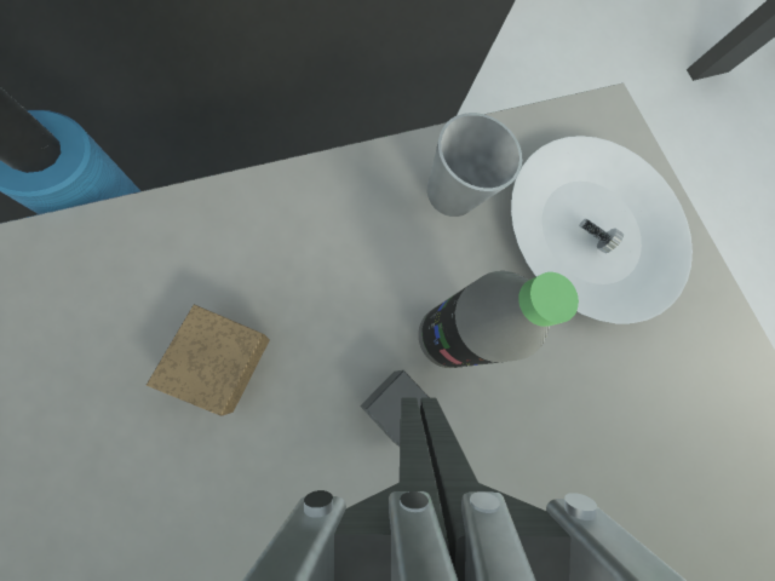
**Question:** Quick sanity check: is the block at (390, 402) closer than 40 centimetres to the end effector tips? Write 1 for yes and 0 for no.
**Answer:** 1

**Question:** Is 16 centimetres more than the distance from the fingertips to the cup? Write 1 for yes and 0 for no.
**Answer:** 0

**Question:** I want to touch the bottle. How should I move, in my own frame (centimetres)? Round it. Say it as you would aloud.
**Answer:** Right six centimetres, up two centimetres, forward twelve centimetres

